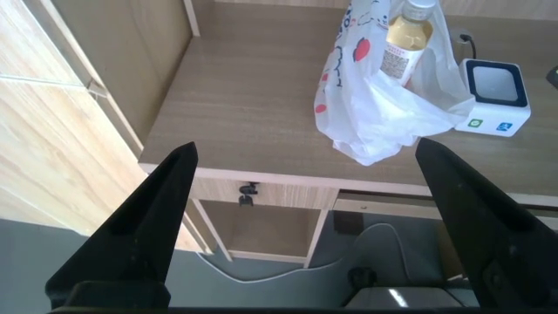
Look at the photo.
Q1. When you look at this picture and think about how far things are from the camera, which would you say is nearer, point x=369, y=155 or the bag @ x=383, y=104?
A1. The bag @ x=383, y=104

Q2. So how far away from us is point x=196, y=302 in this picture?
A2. 953 mm

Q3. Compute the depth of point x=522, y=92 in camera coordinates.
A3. 430 mm

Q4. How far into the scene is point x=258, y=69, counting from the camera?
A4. 533 mm

